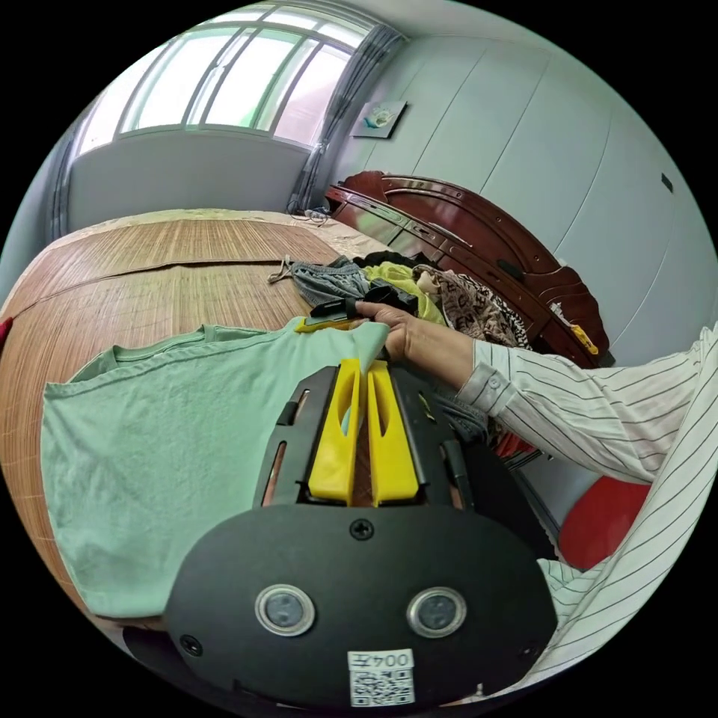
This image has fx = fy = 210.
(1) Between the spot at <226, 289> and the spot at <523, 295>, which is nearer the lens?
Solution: The spot at <226, 289>.
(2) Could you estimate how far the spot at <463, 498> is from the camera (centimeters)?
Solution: 5.8 centimetres.
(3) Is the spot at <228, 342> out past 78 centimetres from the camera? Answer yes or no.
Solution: No.
